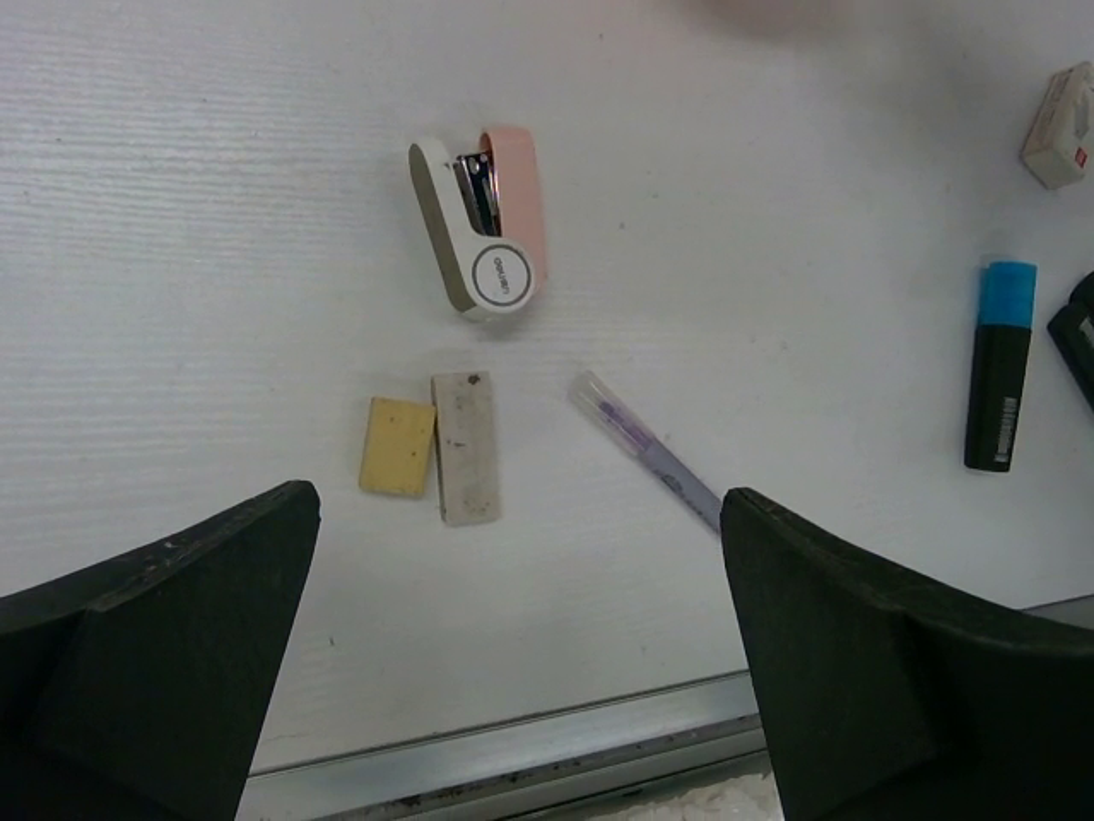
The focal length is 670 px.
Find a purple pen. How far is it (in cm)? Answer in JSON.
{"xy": [590, 394], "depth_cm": 26.6}
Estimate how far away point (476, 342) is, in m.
0.250
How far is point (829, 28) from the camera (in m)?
0.301
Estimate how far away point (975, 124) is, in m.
0.333
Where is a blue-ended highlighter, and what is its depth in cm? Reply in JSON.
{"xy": [1009, 283], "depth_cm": 32.7}
